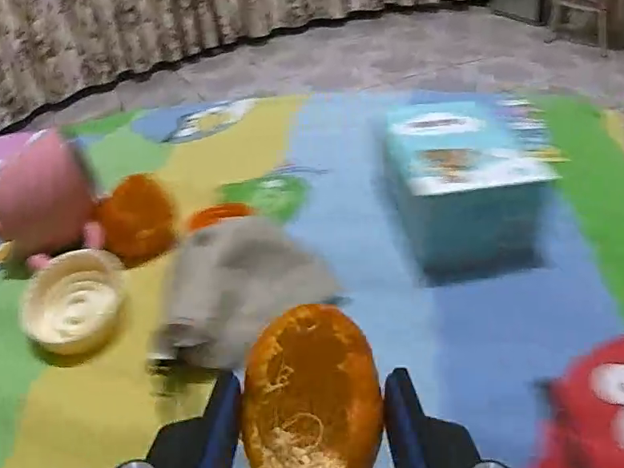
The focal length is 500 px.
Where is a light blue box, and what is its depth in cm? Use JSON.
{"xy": [460, 183], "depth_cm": 22.6}
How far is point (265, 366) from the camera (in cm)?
11.6
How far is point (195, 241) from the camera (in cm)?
25.4
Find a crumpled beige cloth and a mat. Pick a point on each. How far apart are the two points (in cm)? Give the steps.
Crumpled beige cloth: pixel (245, 288), depth ≈ 23.4 cm
Mat: pixel (469, 328), depth ≈ 21.7 cm
Difference in the image plane ≈ 10.5 cm
Depth difference = 23.4 - 21.7 = 1.7 cm
Total distance = √(difference in the image plane² + depth difference²) = √(10.5² + 1.7²) = 10.6 cm
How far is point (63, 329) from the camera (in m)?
0.24
